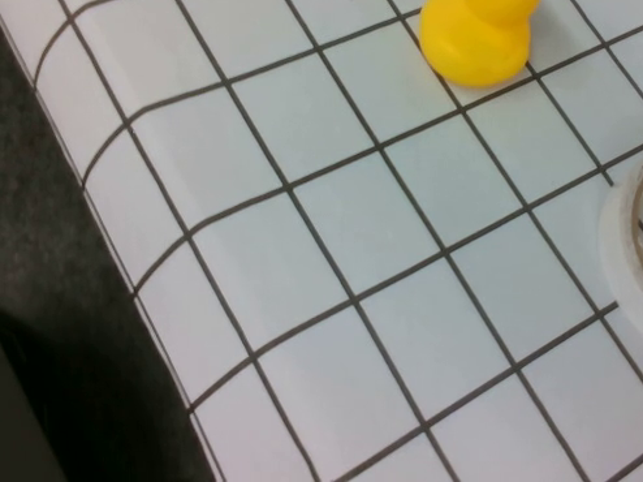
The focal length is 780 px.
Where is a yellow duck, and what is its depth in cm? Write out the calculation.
Pixel: (482, 18)
Edges: (423, 6), (530, 27)
Apparent size = √((530 - 423)² + (27 - 6)²) = 109 px
Physical size ≈ 4.4 cm
Distance from the camera = focal length × physical size / apparent size = 780 × 4.4 / 109 = 31.5 cm
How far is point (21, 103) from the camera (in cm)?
116.8
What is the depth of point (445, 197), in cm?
30.5
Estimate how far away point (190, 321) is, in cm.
26.7
